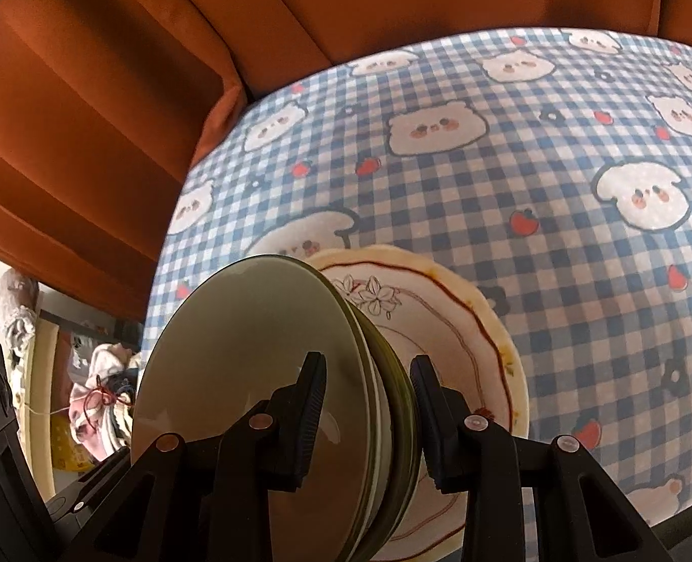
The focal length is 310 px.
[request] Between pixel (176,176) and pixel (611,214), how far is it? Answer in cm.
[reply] The distance is about 64.8 centimeters.
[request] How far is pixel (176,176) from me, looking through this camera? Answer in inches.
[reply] Estimated at 20.0 inches.
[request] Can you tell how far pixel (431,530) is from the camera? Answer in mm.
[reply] 115 millimeters or so.
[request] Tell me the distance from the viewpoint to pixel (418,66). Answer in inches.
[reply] Estimated at 13.0 inches.
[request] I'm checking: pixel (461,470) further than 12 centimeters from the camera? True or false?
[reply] False.
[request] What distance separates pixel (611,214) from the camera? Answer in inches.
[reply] It's roughly 7.0 inches from the lens.
